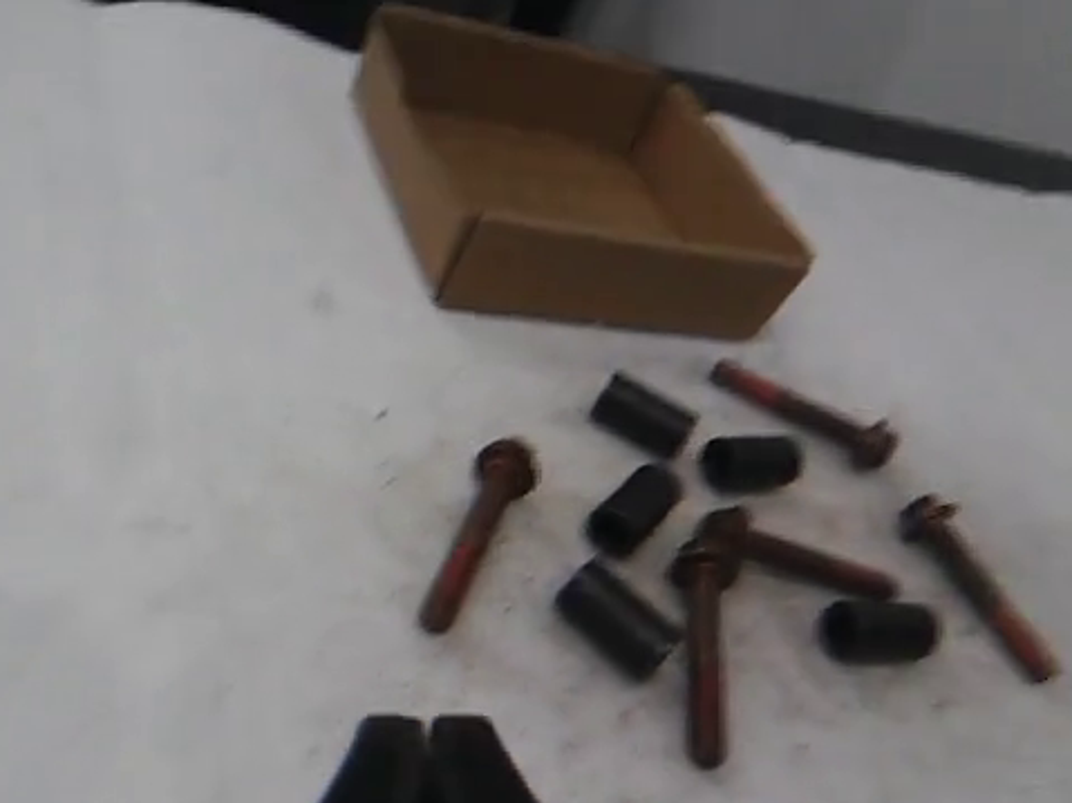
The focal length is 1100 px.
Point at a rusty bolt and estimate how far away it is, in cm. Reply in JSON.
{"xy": [867, 441], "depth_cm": 42.0}
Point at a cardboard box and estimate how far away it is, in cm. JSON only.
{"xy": [565, 184], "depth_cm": 50.7}
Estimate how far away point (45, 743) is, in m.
0.236
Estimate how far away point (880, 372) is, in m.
0.487
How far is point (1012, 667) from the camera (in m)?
0.372
